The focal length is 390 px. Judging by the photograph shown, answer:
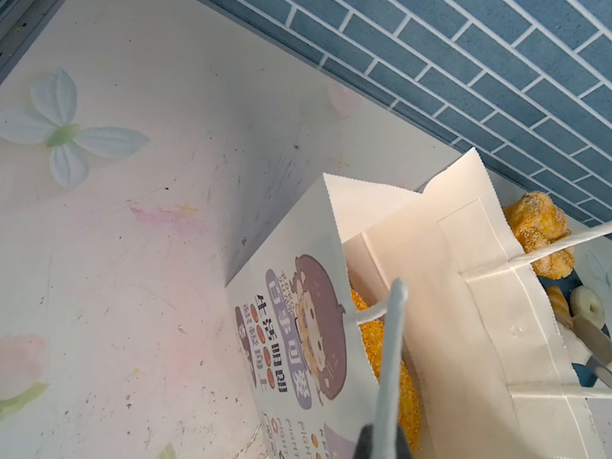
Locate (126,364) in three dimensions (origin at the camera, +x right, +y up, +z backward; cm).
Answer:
(-15.2, -11.0, -39.1)

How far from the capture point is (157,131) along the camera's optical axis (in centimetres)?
46.5

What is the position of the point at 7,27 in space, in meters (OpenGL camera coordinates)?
(-0.293, 0.194, -0.457)

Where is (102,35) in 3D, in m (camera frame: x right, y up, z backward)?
(-0.219, 0.203, -0.482)

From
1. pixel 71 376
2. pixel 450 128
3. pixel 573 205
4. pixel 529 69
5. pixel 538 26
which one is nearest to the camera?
pixel 71 376

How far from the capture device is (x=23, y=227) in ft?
1.305

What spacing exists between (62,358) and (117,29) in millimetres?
332

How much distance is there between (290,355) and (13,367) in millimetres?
238

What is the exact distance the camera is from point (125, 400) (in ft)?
1.258

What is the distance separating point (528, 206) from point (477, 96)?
17.2 centimetres

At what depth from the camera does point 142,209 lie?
0.434 meters

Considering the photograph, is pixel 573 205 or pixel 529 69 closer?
pixel 529 69

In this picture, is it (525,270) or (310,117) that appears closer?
(525,270)

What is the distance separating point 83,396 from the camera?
0.375 m

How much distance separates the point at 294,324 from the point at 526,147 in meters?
0.538

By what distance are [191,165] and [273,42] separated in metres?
0.222

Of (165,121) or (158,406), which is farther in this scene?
(165,121)

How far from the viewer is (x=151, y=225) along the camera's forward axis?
1.416 ft

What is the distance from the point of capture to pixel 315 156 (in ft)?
1.742

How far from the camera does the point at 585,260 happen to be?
2.190 ft

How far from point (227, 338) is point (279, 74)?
0.326 metres

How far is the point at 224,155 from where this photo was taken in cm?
48.4

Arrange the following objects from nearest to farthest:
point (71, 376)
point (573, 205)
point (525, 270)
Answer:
1. point (525, 270)
2. point (71, 376)
3. point (573, 205)
